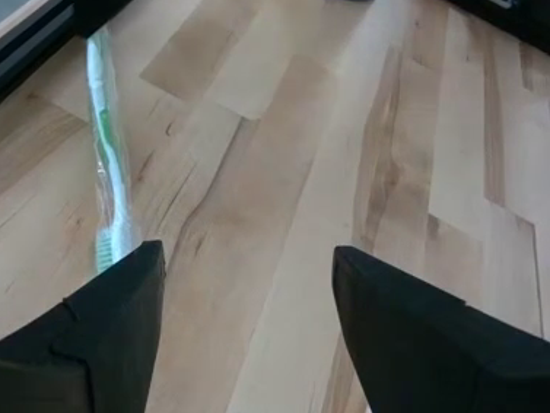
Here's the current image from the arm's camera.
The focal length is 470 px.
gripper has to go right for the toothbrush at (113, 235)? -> Nope.
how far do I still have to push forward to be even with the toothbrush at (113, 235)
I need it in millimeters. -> The toothbrush at (113, 235) is 115 millimetres ahead.
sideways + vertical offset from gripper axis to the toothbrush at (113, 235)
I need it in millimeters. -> It's 57 millimetres left and 50 millimetres down.
